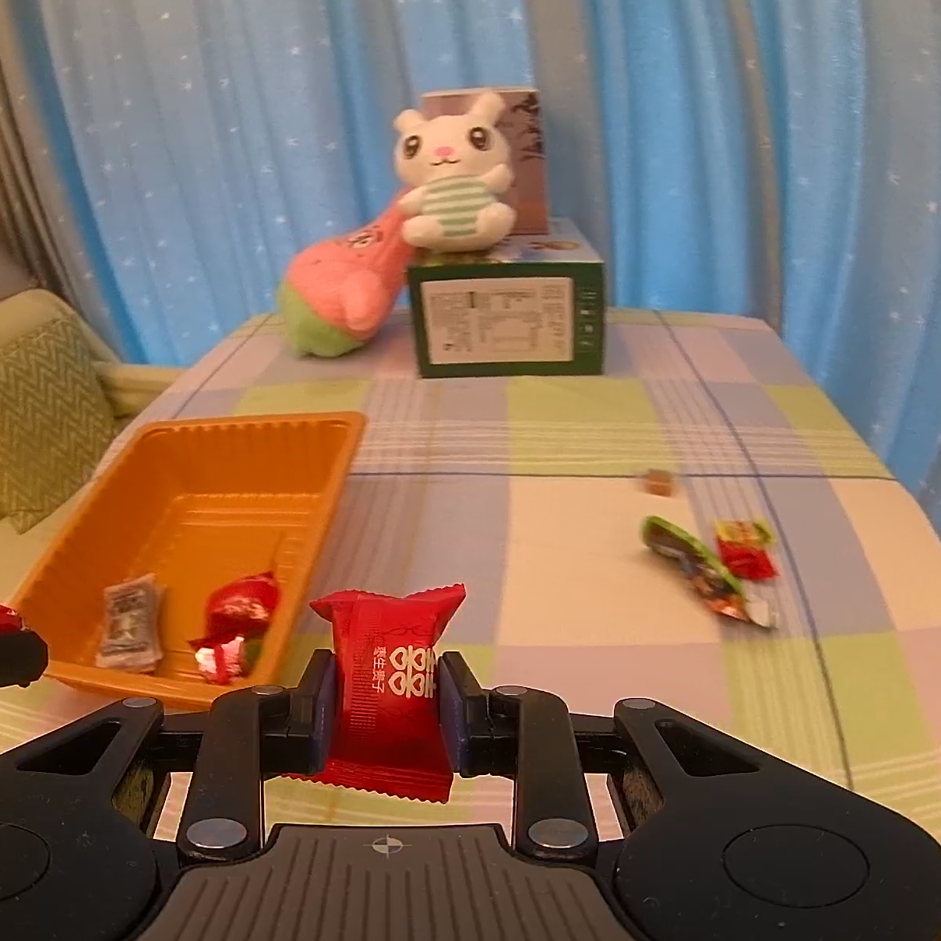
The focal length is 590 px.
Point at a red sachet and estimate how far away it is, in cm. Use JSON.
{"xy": [385, 737], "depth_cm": 13.2}
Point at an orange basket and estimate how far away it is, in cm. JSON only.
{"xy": [199, 505], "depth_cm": 50.7}
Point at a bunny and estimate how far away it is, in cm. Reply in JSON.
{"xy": [455, 160], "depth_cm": 51.4}
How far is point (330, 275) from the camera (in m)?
0.648
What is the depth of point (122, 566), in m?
0.444
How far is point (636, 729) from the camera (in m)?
0.079
